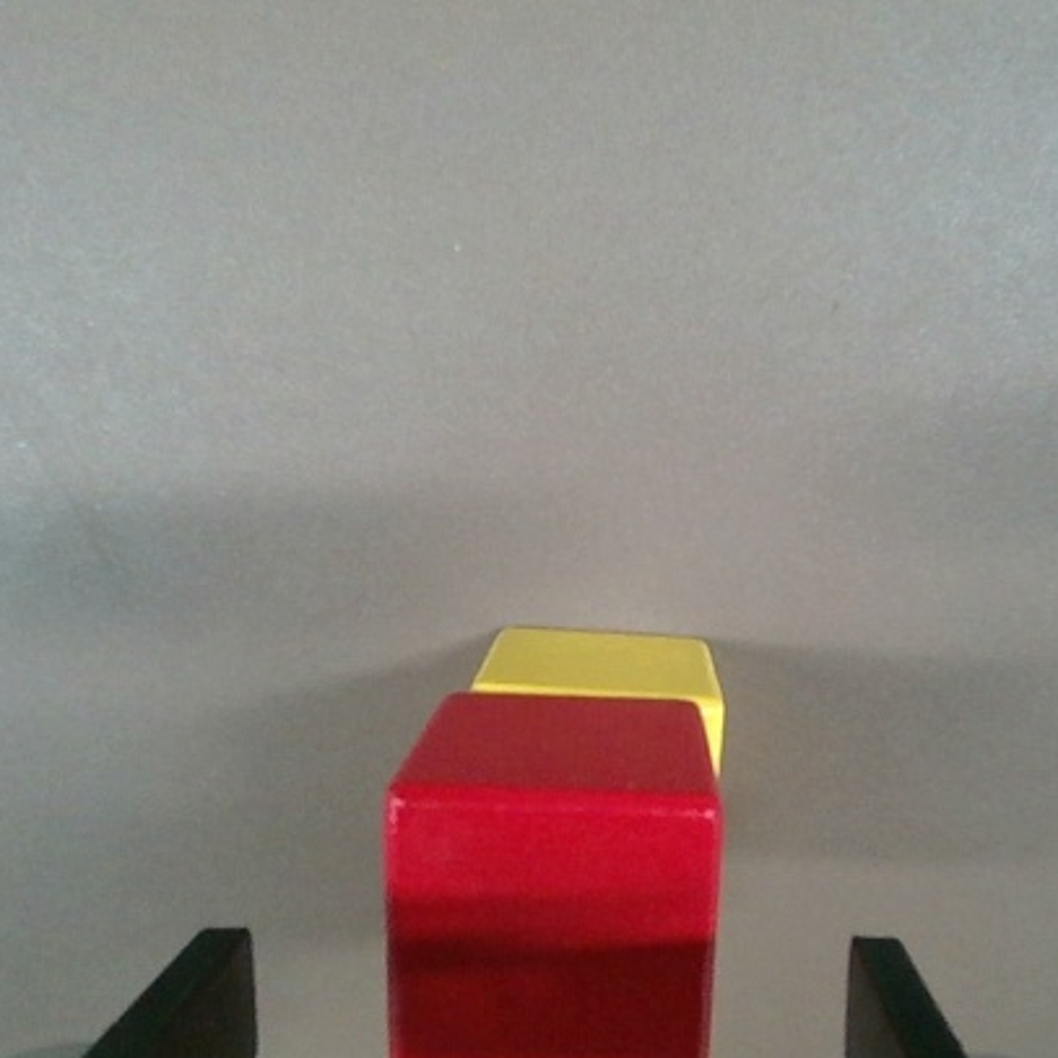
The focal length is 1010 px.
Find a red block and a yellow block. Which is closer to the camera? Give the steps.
Red block: pixel (552, 820), depth ≈ 15.0 cm
Yellow block: pixel (531, 658), depth ≈ 22.4 cm
Compare the depths: 15.0 < 22.4
Closer to the camera: red block
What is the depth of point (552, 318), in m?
0.230
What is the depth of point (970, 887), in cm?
25.8
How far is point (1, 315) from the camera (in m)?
0.234
